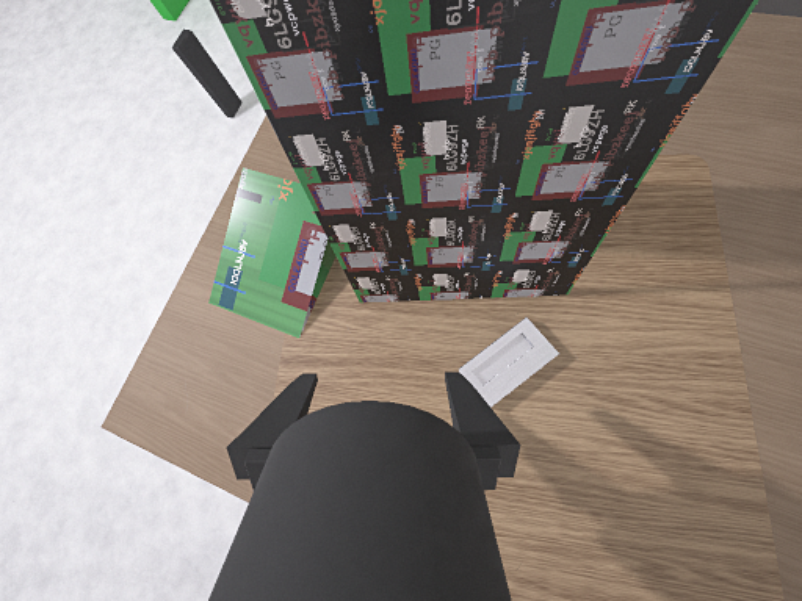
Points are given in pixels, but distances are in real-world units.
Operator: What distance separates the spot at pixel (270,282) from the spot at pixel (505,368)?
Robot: 20.0 cm
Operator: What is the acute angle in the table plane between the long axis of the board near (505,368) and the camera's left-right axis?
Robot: 36 degrees
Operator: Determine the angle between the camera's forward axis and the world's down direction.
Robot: 17 degrees
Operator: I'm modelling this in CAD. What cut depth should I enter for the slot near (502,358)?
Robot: 0.5 cm
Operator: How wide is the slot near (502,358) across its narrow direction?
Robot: 1.3 cm
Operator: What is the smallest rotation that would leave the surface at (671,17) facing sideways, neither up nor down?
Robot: 14 degrees
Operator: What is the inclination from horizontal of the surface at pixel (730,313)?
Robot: 1 degree
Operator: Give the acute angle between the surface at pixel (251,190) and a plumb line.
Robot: 72 degrees
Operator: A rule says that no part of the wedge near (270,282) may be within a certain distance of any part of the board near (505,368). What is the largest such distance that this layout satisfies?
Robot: 12.9 cm
